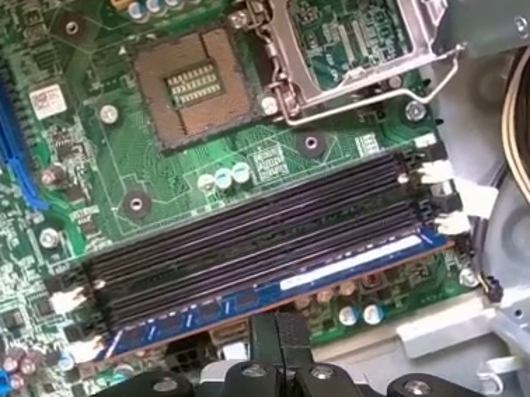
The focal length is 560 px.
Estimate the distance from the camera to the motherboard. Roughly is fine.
about 9 inches
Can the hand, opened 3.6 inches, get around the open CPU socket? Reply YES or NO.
YES
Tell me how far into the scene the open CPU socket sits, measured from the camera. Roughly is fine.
about 9 inches
